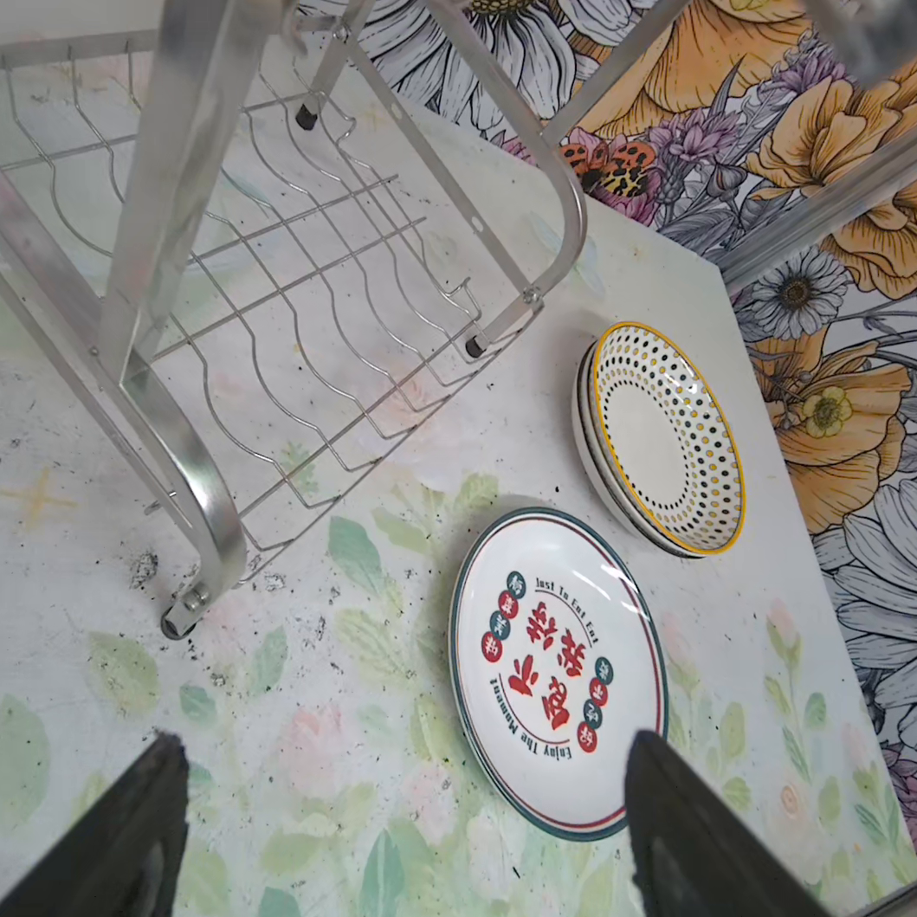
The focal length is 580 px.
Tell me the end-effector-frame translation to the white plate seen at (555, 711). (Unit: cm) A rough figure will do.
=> Move 10 cm right, 24 cm down and 21 cm forward.
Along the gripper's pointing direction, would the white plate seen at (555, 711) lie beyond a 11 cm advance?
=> yes
